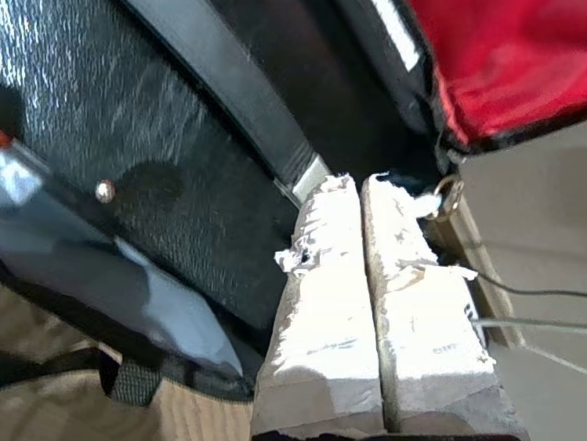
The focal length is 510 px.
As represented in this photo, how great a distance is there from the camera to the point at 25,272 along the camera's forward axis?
0.22 m

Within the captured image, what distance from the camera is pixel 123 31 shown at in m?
0.23

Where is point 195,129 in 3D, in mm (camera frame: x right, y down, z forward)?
(-50, -47, 262)

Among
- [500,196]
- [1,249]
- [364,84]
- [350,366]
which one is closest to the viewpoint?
[350,366]

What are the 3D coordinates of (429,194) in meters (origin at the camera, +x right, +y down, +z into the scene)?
(0.091, -0.018, 0.333)

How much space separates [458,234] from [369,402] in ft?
1.70

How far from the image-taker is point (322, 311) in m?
0.09

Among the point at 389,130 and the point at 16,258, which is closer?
the point at 16,258

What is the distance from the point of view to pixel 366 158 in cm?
34.3

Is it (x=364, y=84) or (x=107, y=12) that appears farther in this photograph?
(x=364, y=84)

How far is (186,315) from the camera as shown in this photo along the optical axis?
27.2 cm

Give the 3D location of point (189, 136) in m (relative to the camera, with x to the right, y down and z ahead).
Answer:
(-0.053, -0.043, 0.261)

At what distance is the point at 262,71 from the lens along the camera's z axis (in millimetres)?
255

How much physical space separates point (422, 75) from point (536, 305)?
14.99 inches

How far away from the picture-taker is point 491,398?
0.231ft

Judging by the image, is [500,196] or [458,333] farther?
[500,196]

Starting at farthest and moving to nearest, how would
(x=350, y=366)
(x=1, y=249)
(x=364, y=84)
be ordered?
(x=364, y=84) > (x=1, y=249) > (x=350, y=366)

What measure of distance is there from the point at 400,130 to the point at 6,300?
0.29 metres

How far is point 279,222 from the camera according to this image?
311mm

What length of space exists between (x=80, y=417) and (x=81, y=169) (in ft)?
0.77

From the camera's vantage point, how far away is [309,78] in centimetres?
30.2

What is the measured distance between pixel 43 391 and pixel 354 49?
12.57 inches

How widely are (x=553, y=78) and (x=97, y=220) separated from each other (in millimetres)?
263
